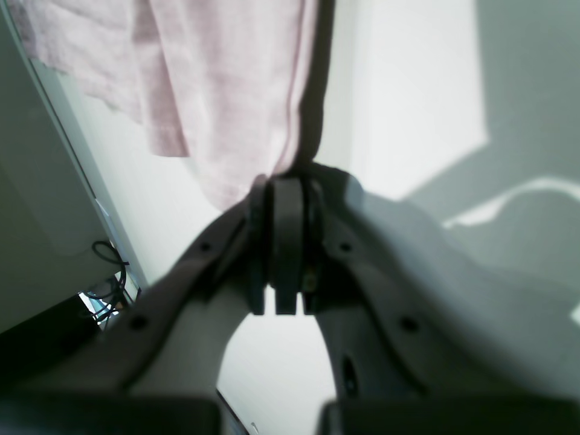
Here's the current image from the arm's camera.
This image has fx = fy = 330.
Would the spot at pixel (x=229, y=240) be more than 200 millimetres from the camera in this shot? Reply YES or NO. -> NO.
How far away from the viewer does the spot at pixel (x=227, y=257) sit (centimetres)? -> Somewhere near 8.5 centimetres.
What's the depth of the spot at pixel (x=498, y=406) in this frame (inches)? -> That's 1.6 inches.
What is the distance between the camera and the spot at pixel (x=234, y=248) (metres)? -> That's 0.089 metres.
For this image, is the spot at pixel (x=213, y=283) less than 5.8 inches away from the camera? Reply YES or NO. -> YES.
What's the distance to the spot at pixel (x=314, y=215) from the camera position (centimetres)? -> Looks like 9.5 centimetres.
